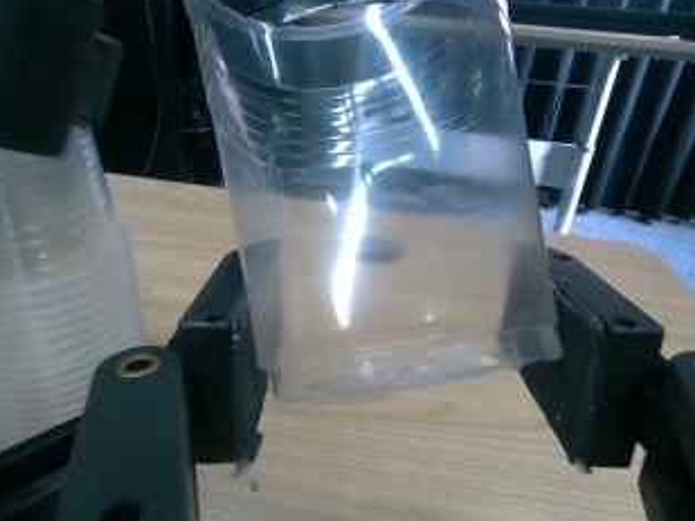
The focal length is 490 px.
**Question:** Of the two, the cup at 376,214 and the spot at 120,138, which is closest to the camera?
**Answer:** cup at 376,214

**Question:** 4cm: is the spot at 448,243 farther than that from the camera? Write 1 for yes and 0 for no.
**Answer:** 1

